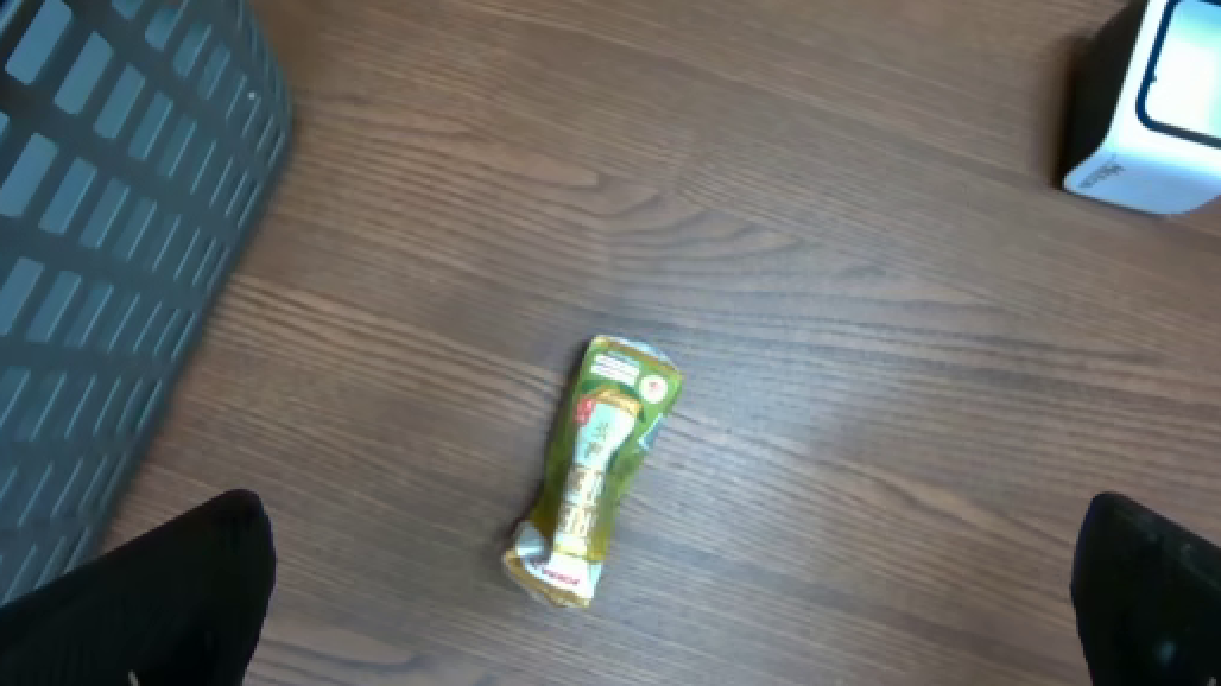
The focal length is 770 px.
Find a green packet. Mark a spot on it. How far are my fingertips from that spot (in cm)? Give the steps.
Where the fingertips would meet: pixel (653, 536), depth ≈ 9.5 cm
Green packet: pixel (623, 392), depth ≈ 39.8 cm
Forward = object depth - fingertip depth = 39.8 - 9.5 = 30.3 cm
Right of the fingertips ≈ -1.8 cm
Down from the fingertips ≈ 3.3 cm
Straight-line distance = √(forward² + right² + down²) = √(30.3² + (-1.8)² + 3.3²) = 30.5 cm
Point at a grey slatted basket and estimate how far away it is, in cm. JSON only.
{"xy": [96, 110], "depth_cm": 25.3}
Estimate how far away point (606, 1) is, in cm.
49.9
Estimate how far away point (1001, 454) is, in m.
0.465
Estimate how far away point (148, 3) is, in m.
0.261
